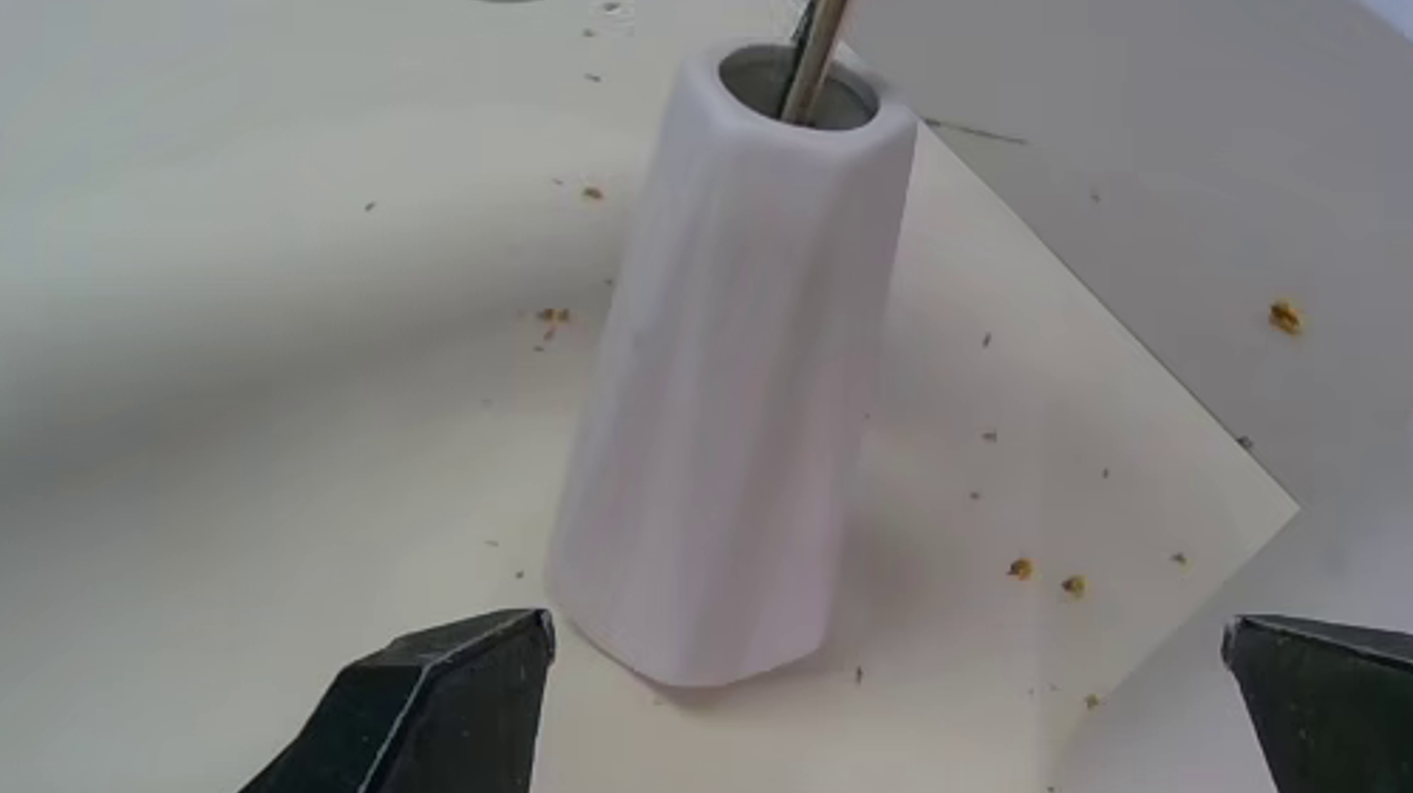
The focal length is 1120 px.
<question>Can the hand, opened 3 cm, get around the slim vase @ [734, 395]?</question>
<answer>Nope.</answer>
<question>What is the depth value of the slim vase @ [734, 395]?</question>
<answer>Roughly 21.8 cm.</answer>
